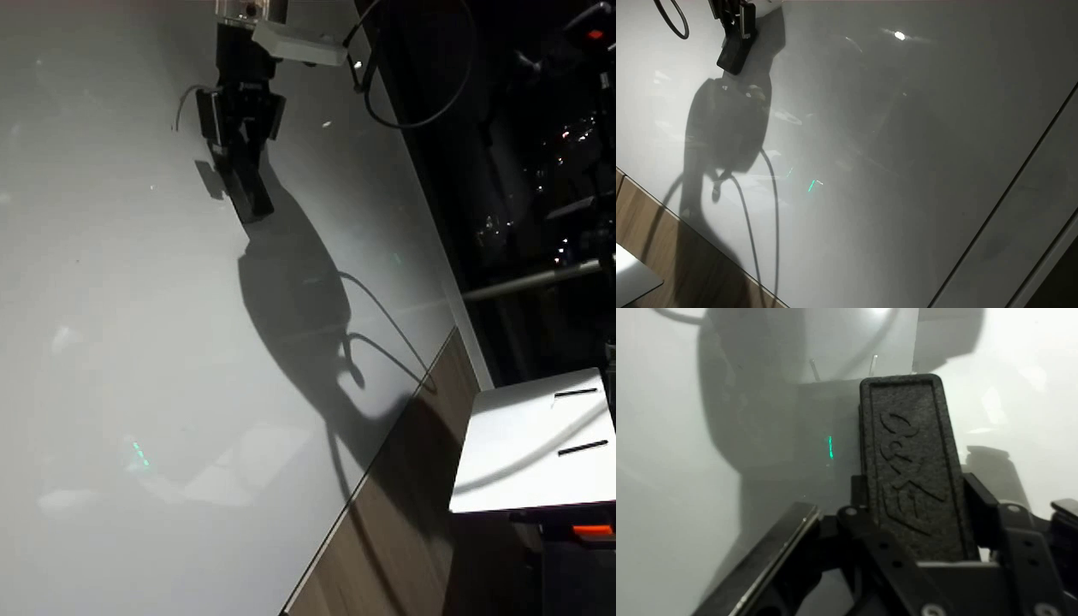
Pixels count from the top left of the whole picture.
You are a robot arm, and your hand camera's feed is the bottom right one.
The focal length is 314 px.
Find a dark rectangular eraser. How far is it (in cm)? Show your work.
Position in the image: (907, 436)
Endpoints: (866, 481), (959, 461)
Apparent size = sqrt((959 - 866)^2 + (481 - 461)^2) = 95 px
Actual size: about 5.0 cm
Distance from the camera = focal length * actual size / apparent size = 314 * 5.0 / 95 = 16.5 cm
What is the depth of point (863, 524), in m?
0.112
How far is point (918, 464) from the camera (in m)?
0.163
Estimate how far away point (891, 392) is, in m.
0.188
